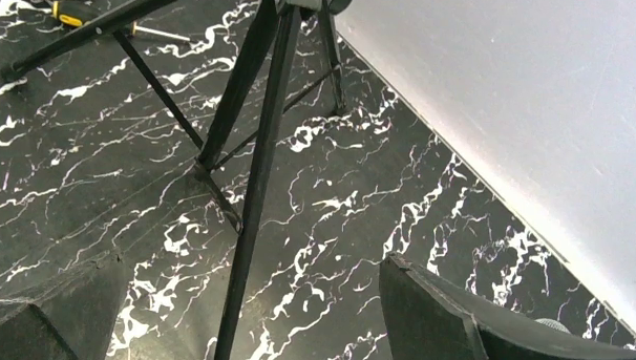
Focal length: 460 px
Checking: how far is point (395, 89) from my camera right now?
26.0 inches.
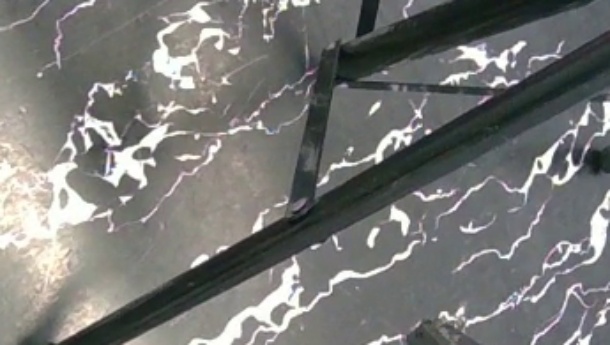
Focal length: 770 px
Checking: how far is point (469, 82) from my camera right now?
18.0 inches.
